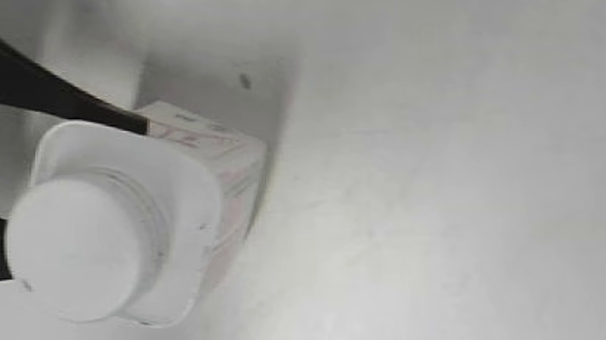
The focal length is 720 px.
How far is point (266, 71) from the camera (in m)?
0.290
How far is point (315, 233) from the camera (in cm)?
30.3
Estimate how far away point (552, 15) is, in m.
0.261
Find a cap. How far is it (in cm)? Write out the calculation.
Position in the image: (88, 240)
Edges: (33, 187), (140, 294)
Size in pixels = sqrt((140 - 33)**2 + (294 - 187)**2) = 151 px
True size ~ 3.9 cm
Distance = focal length * true size / size in pixels = 720 * 3.9 / 151 = 18.6 cm
